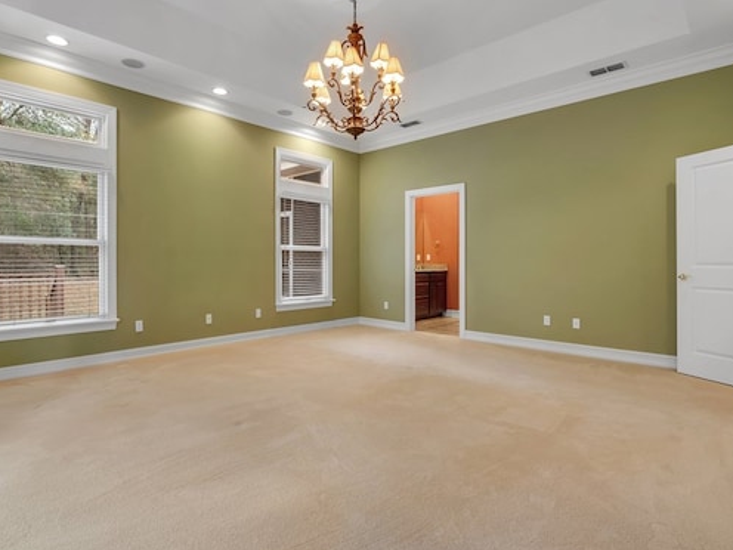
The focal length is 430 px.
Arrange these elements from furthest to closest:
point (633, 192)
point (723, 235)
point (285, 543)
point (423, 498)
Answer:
point (633, 192) > point (723, 235) > point (423, 498) > point (285, 543)

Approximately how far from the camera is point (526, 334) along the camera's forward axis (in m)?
5.54

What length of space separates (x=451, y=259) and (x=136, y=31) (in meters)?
6.66

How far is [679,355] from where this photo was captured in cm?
433

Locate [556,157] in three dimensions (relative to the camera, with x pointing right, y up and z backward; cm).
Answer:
(229, 142, -525)

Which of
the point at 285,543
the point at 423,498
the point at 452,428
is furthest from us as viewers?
the point at 452,428

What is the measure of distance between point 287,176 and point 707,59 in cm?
517

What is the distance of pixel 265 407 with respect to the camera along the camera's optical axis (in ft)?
10.7

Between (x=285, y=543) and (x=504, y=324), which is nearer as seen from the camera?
(x=285, y=543)

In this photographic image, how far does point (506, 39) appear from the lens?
460 cm

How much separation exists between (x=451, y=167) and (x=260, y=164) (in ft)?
8.95

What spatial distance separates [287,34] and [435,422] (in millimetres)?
3994

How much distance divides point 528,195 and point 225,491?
484 cm

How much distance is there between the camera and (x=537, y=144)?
5404mm

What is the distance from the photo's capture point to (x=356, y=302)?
7522 millimetres

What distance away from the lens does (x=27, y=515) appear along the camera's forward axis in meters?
1.84

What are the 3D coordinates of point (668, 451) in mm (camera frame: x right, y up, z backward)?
(1734, -1013, -2559)

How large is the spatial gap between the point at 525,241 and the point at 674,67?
229cm

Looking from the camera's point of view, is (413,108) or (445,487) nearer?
(445,487)

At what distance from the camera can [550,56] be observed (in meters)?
4.50

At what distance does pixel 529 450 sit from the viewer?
2.56m

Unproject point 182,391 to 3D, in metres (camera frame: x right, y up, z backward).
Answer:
(-1.57, -0.98, -3.64)

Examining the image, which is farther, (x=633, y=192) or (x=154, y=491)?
(x=633, y=192)
